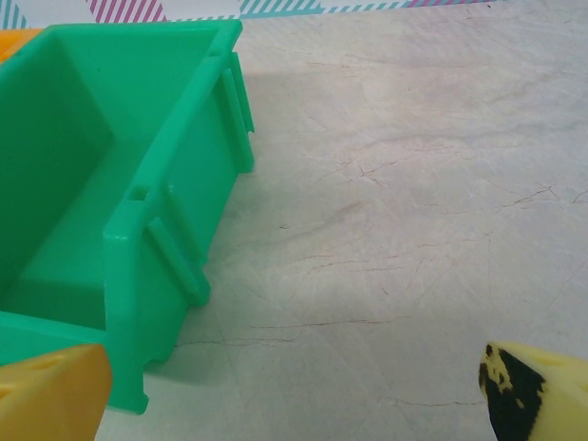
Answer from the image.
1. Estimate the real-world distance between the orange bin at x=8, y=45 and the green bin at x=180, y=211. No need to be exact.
184 mm
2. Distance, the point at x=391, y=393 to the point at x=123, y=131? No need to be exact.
232 mm
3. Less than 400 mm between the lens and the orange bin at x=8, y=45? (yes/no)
yes
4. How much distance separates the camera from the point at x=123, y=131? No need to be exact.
257 mm
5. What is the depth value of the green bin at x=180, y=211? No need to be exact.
142 mm
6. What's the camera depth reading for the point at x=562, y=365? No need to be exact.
76 mm
